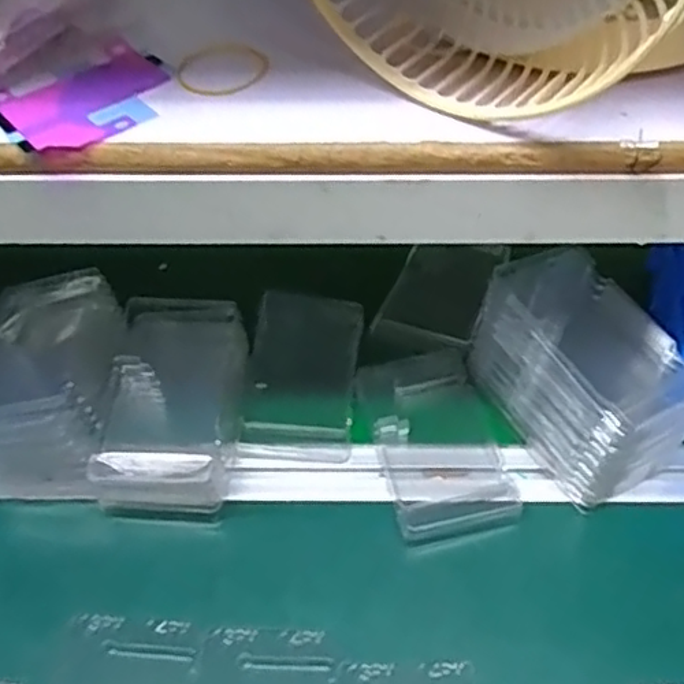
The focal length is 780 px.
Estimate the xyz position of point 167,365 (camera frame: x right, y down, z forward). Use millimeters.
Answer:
(-112, 16, 508)

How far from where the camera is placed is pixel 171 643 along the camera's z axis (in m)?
0.417

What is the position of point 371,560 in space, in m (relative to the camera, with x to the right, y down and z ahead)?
(0.018, 0.128, 0.453)

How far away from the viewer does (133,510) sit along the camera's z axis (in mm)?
470

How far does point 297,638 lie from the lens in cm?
41.3

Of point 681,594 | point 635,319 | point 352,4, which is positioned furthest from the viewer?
point 635,319

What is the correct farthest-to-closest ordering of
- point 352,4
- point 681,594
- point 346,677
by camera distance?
point 681,594 → point 346,677 → point 352,4

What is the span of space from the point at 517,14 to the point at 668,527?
0.306m

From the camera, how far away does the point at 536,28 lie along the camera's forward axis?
0.353 meters

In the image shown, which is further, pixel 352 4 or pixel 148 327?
pixel 148 327

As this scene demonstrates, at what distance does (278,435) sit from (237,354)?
0.210 feet

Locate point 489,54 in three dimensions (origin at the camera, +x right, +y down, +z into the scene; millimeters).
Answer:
(69, -134, 370)

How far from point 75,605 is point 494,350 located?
289mm

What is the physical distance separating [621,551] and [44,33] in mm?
414

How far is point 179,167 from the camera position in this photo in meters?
0.347

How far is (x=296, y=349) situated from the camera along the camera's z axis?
55.8 cm

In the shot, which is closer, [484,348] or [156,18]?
[156,18]

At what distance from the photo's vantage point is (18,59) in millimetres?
369

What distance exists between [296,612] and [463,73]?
29.6 centimetres

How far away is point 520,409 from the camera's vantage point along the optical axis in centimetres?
50.2

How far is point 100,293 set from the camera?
0.506 metres

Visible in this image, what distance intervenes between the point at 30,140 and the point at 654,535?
39.8 cm

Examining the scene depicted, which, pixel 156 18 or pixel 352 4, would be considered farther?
pixel 156 18
